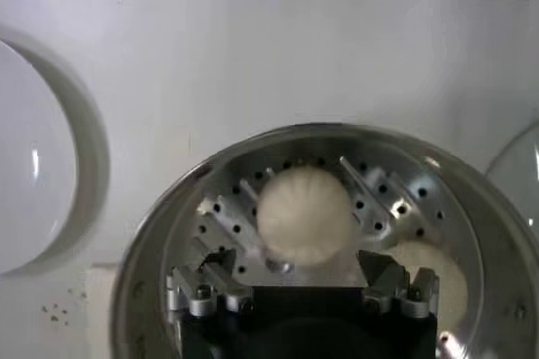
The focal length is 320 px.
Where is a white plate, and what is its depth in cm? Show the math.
Location: (21, 166)
Endpoints: (21, 57), (21, 264)
Apparent span = 264 - 57 = 207 px
Physical span ≈ 26.8 cm
Depth = focal length · physical span / apparent span = 320 · 26.8 / 207 = 41.4 cm
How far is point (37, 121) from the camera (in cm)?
40.3
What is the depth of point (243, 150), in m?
0.201
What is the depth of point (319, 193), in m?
0.228
